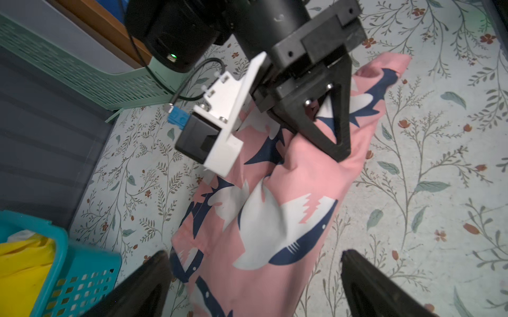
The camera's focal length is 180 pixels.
1. Which way is the point near (x=277, y=219) from the fingertips, left or right, and how far? Tell me briefly.
0.021 m to the right, more or less.
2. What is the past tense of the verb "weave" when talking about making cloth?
The past tense is "wove".
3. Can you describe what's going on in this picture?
A black and white robot arm is reaching in from the top and holding a piece of pink cloth with a white and navy pattern. The cloth is over a pale surface printed with leaves and small flowers. Parts of two containers show at the left side and the top, and dark blurry shapes from the gripper show at the bottom.
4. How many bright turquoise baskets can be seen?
Just one
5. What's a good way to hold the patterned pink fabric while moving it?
Pinch it firmly near an edge and lift slowly so that it doesn't slip or bunch up.
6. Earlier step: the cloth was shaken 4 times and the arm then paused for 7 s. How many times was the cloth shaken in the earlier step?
It was shaken 4 times.
